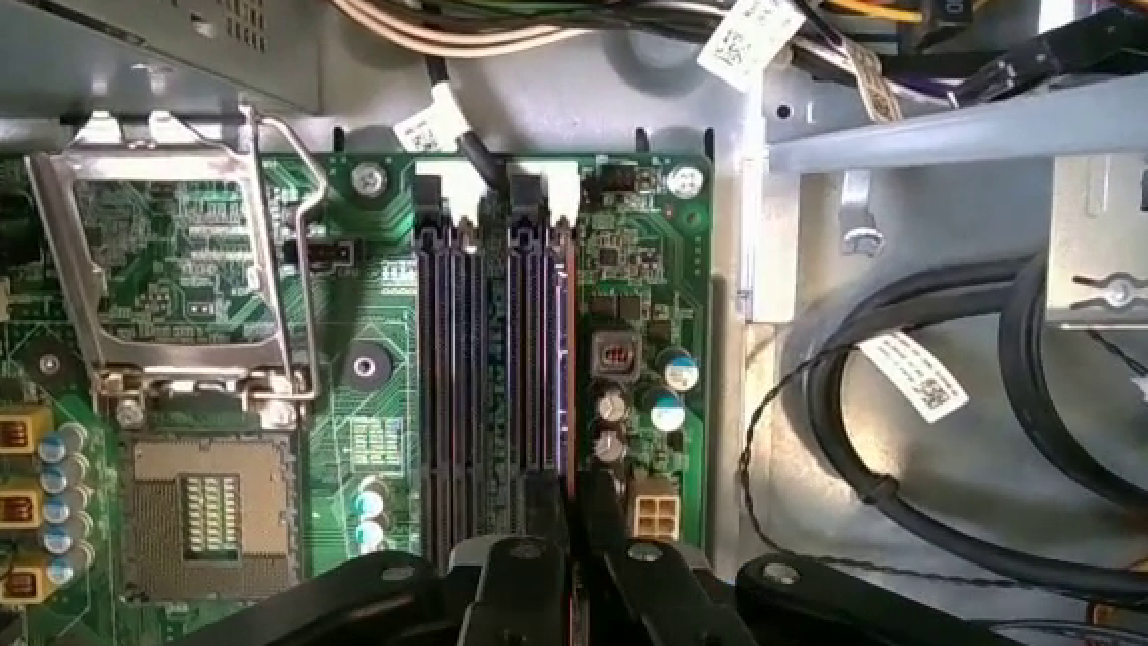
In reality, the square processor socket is 40 millimetres wide.
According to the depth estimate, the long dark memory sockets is 173 millimetres from the camera.
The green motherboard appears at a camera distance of 186 millimetres.
